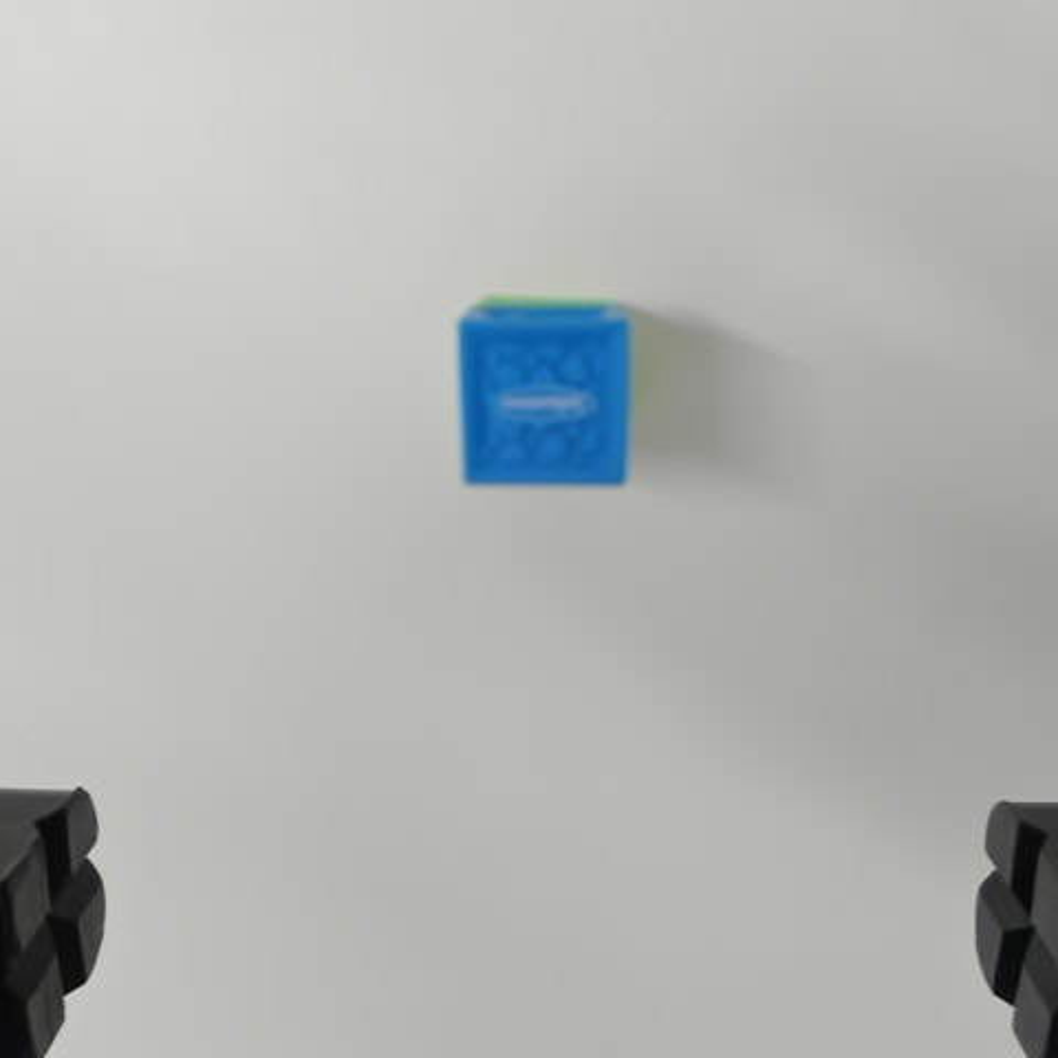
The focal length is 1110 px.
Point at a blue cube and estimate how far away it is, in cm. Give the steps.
Position in the image: (543, 364)
Edges: (463, 392), (627, 392)
Apparent span = 627 - 463 = 164 px
Physical span ~ 5.2 cm
Distance = focal length * physical span / apparent span = 1110 * 5.2 / 164 = 35.2 cm
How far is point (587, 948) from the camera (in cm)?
53.2
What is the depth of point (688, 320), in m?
0.449
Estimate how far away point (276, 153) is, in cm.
43.0
